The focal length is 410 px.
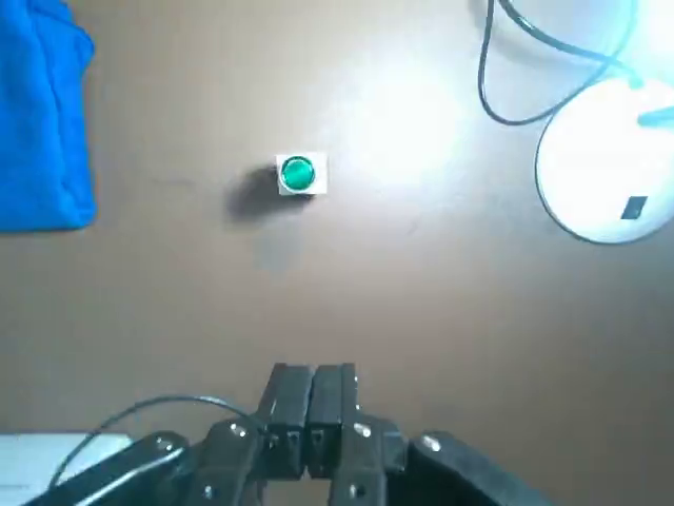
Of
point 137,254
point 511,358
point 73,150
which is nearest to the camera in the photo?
point 73,150

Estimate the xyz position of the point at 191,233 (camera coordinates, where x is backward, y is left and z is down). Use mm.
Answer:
(-356, 131, -21)

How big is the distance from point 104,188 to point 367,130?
0.230 m

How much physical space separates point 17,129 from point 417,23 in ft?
1.053

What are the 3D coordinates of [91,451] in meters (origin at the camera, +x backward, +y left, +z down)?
(-0.356, 0.220, 0.172)

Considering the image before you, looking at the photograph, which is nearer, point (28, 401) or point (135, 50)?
point (135, 50)

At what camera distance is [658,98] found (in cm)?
33.2

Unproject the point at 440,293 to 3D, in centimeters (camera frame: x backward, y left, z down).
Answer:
(-37.2, -9.2, 3.3)

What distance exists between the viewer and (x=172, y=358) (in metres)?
0.377

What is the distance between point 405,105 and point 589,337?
0.276 m

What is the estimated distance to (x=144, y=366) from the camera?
1.237 feet

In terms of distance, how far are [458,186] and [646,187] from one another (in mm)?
159

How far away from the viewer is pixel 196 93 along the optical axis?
1.100 feet

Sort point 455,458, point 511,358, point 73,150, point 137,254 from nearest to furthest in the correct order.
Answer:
point 455,458 < point 73,150 < point 137,254 < point 511,358

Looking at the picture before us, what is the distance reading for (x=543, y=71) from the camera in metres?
0.339

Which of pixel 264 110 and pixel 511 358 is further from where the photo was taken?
pixel 511 358

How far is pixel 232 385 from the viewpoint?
0.383 metres

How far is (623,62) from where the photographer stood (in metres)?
0.339

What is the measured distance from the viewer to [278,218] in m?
0.356

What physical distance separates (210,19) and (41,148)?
0.165 meters

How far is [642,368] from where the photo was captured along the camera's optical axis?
0.391 metres

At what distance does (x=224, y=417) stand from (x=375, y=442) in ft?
1.099

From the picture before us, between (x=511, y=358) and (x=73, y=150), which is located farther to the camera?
(x=511, y=358)
